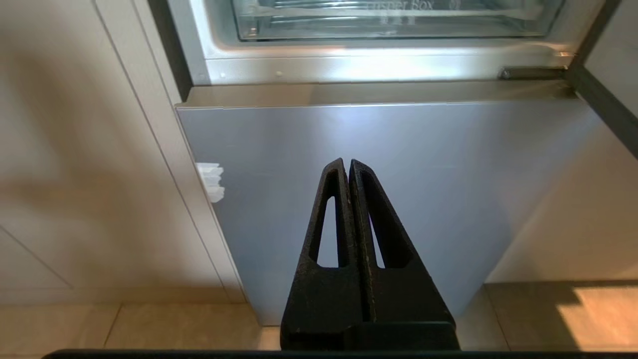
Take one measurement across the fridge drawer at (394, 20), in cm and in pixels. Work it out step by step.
Actual size ≈ 44.9 cm
Opposite edges: (234, 20), (554, 20)
Apparent size = 554 - 234 = 320 px
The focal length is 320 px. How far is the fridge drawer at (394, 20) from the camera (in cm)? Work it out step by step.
Depth = focal length · actual size / apparent size = 320 · 44.9 / 320 = 44.9 cm
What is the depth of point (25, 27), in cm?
43.1
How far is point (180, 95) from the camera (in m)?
0.51
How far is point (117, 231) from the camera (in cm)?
75.0
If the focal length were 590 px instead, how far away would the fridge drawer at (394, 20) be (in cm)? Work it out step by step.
Depth = focal length · actual size / apparent size = 590 · 44.9 / 320 = 82.8 cm
